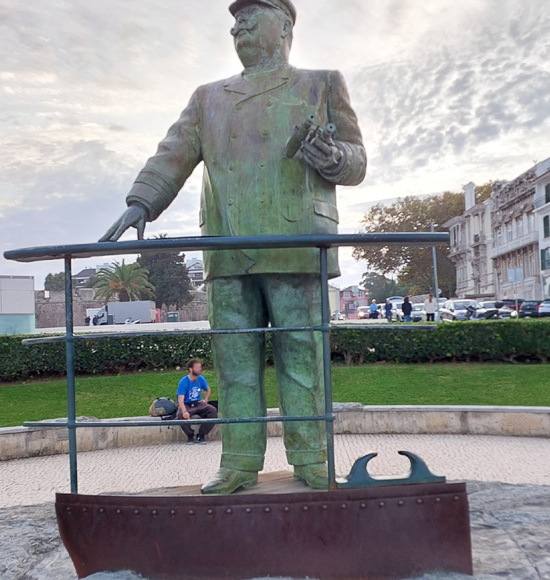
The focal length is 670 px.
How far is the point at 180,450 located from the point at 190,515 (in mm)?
5383

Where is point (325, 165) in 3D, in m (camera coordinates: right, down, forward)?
(0.24, -0.60, 3.25)

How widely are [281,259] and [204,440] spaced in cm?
590

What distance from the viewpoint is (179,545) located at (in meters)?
2.90

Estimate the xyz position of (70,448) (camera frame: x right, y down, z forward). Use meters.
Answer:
(-0.91, 0.70, 3.00)

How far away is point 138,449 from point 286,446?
5.20m

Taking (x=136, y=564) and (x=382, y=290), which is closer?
(x=136, y=564)

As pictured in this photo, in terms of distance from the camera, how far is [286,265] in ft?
11.1

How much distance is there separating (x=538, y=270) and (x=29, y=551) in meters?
47.8

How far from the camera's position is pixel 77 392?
11.6 metres

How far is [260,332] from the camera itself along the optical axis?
361 cm

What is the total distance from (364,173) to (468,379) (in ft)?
28.4

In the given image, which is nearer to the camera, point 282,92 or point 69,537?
point 69,537

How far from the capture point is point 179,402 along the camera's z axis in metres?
8.52

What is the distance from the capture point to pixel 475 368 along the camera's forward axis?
41.0 feet

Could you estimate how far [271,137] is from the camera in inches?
138

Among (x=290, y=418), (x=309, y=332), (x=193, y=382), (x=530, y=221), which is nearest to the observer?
(x=290, y=418)

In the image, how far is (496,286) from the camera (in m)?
57.4

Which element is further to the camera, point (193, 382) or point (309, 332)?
point (193, 382)

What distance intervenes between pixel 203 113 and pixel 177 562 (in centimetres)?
233

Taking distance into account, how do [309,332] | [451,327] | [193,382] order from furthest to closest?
1. [451,327]
2. [193,382]
3. [309,332]

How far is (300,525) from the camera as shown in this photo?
2872 millimetres

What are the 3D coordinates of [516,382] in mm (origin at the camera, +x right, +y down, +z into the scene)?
(4010, 1527, 11221)
